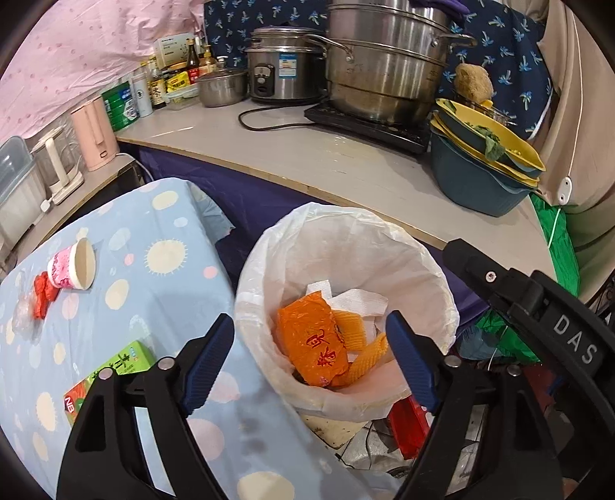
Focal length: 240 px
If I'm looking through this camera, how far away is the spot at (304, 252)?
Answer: The estimated depth of the spot at (304, 252) from the camera is 34.7 centimetres.
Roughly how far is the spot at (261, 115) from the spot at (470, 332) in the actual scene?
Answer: The spot at (470, 332) lies at a distance from the spot at (261, 115) of about 86.7 centimetres.
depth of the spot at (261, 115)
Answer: The distance between the lens and the spot at (261, 115) is 55.8 centimetres.
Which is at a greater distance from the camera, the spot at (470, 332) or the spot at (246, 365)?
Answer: Depth comparison of the spot at (470, 332) and the spot at (246, 365): the farther is the spot at (470, 332).
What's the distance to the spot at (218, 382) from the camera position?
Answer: In this image, the depth of the spot at (218, 382) is roughly 19.9 centimetres.
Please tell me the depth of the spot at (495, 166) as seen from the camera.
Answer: In this image, the depth of the spot at (495, 166) is roughly 24.4 centimetres.
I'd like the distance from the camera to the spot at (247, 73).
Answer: Looking through the camera, the spot at (247, 73) is about 58.8 centimetres away.
